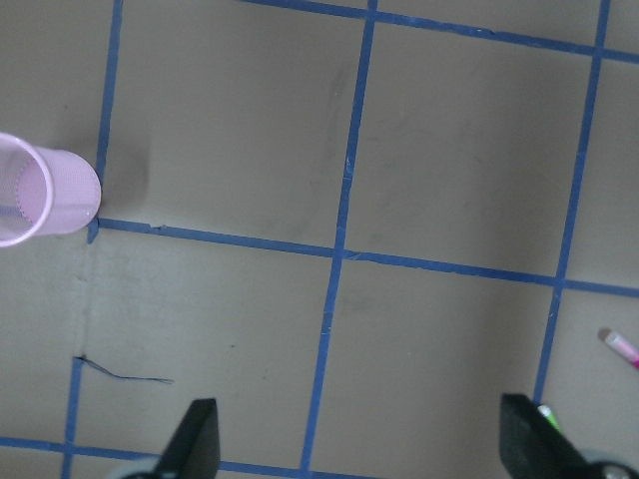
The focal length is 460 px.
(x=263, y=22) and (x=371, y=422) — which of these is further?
(x=371, y=422)

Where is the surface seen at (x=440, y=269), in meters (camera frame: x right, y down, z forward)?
(0.125, 0.032, 0.487)

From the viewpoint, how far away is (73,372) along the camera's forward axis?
0.475 meters

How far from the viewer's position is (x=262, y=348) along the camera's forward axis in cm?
48.4

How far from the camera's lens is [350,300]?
485 millimetres

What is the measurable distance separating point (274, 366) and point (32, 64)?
38.3 centimetres

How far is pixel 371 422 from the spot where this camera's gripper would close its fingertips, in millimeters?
367

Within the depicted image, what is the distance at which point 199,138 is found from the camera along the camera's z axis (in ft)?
1.516

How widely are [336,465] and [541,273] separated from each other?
0.984 ft

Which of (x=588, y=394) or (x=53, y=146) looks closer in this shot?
(x=53, y=146)

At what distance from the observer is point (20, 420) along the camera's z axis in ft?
1.561

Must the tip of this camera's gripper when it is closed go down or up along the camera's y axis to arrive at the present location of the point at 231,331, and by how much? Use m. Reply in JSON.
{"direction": "down", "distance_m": 0.038}

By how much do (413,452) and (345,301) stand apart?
0.600 ft

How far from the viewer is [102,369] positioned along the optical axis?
18.76 inches

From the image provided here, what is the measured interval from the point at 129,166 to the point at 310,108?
0.619ft

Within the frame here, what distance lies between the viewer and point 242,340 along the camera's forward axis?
18.97 inches

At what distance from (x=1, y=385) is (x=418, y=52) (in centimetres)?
54.3

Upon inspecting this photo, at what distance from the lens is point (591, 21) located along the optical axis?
473 millimetres

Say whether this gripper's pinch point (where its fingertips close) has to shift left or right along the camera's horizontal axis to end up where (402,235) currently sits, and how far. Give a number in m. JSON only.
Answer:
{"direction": "right", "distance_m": 0.073}

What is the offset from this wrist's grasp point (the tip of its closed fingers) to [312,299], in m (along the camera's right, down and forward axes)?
(-0.022, 0.005, 0.322)

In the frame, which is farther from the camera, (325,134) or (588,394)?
(588,394)

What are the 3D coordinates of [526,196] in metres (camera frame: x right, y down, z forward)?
(0.214, -0.045, 0.485)

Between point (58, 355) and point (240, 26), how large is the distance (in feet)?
1.242

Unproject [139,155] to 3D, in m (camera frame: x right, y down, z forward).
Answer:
(-0.181, -0.084, 0.460)

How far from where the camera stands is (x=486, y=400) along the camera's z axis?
0.502 metres
